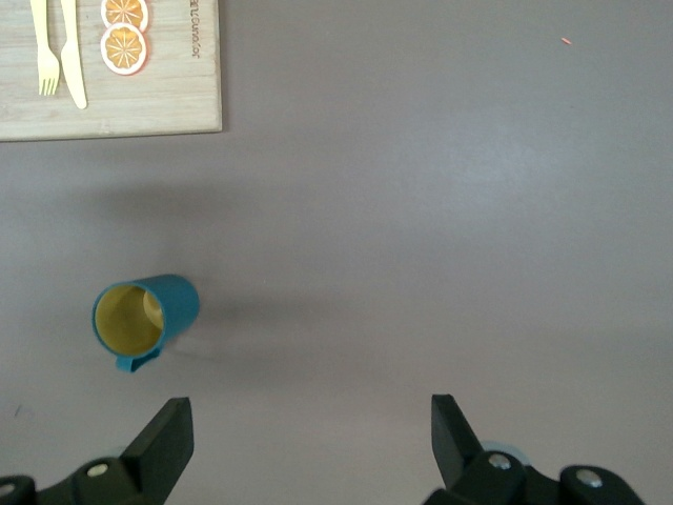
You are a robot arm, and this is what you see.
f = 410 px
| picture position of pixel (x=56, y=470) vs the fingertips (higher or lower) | lower |
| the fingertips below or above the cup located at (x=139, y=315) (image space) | below |
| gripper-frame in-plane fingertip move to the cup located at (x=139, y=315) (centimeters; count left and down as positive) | (+23.3, +5.4) |
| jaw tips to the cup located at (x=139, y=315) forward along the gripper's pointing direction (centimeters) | 33.4 |
